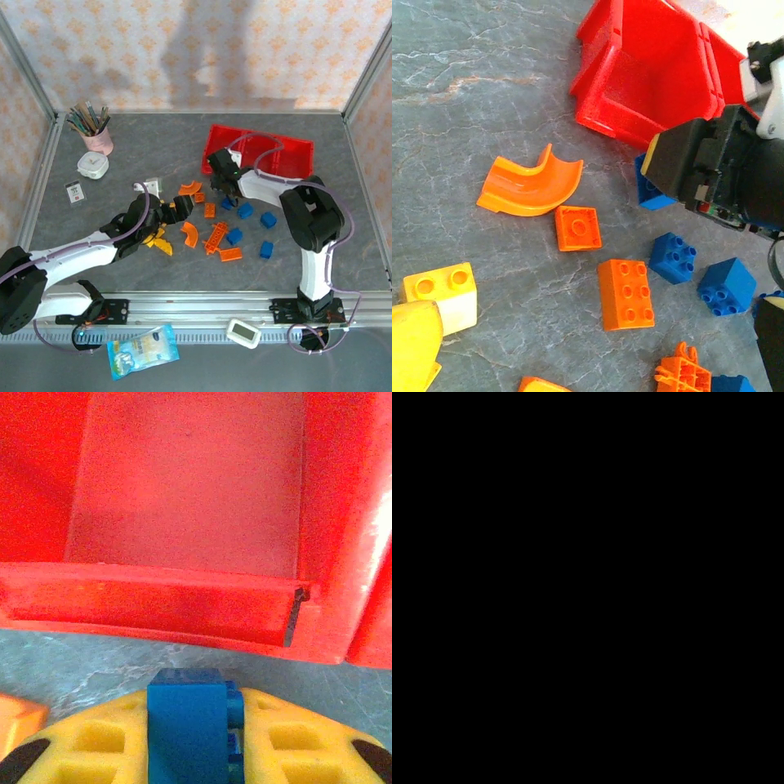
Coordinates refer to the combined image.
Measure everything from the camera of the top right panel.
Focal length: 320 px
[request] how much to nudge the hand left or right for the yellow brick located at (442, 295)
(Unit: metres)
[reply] Left 0.075 meters.
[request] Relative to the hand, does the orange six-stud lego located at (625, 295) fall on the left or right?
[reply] Right.
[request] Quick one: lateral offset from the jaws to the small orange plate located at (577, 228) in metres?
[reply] Left 0.015 meters.
